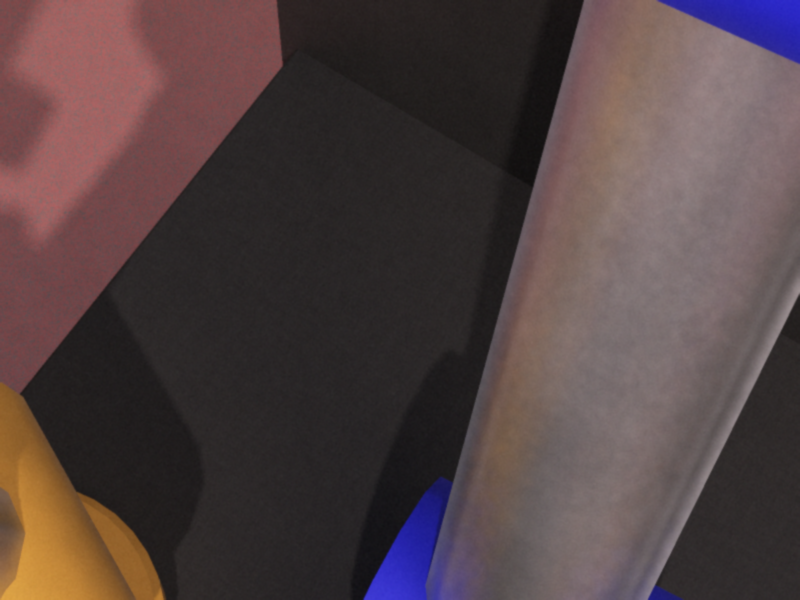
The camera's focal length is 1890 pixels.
### The spot at pixel (x=772, y=370) is how far from the camera?
about 94.3 cm

### Find the real distance, not the image one, between the spot at pixel (x=188, y=85) and the spot at pixel (x=659, y=455).
about 156.8 cm

### what depth is the spot at pixel (x=381, y=557) at
about 90.3 cm

### i need the depth for the spot at pixel (x=407, y=570)
about 74.8 cm

### Ranking the spot at pixel (x=53, y=368) and the spot at pixel (x=659, y=455) by distance from the camera, which comes out farther?
the spot at pixel (x=53, y=368)

### Depth of the spot at pixel (x=776, y=9) from the viewer?
about 39.7 cm

